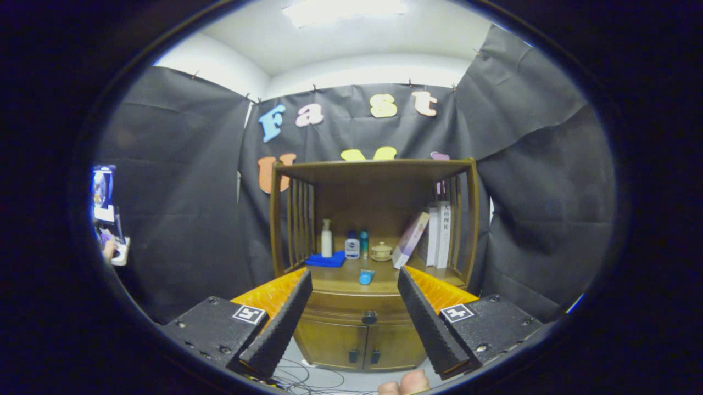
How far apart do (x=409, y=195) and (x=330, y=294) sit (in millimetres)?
554

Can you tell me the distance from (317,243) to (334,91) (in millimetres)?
1358

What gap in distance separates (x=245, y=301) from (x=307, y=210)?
2.045 ft

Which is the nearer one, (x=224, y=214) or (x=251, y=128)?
(x=224, y=214)

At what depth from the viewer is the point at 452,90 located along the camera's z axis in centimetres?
100.8

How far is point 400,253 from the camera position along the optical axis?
1.929ft

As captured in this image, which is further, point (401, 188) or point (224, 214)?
point (224, 214)

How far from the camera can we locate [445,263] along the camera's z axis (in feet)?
1.707

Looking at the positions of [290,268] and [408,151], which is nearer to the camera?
[290,268]

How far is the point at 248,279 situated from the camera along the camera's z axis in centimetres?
106.4

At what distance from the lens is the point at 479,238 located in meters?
0.889

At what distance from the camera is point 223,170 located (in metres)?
0.981

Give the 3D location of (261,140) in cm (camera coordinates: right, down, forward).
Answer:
(-76.4, -54.8, 120.3)

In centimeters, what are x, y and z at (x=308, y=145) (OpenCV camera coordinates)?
(-33.7, -44.1, 115.7)

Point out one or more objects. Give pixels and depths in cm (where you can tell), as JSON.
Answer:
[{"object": "lidded cup", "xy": [381, 252], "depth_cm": 66.3}, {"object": "dark round knob", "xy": [369, 317], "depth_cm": 35.3}, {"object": "white pump bottle", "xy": [327, 238], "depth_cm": 72.0}, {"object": "brown wooden cabinet", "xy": [357, 334]}, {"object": "countertop", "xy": [340, 277], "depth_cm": 51.3}]

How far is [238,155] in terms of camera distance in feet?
3.642

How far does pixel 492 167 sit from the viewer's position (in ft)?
2.583

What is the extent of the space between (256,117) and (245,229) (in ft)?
3.629
